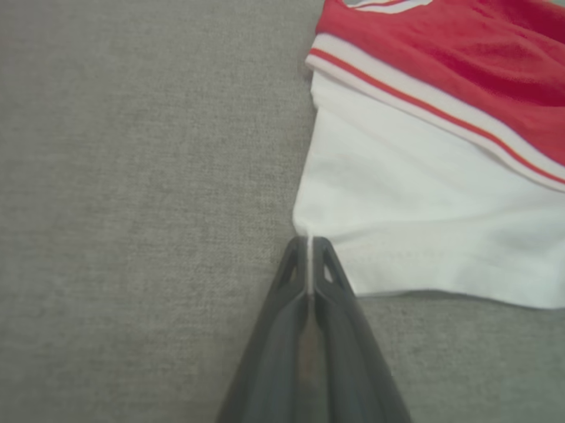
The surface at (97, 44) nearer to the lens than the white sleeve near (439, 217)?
nope

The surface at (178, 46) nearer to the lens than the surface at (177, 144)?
nope

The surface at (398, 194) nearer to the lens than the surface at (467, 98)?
yep

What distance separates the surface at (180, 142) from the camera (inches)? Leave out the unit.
4.5

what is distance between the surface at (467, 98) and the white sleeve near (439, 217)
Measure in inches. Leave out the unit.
2.6

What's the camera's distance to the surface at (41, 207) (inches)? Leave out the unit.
3.8

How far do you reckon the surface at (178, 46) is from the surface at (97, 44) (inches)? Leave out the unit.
1.4

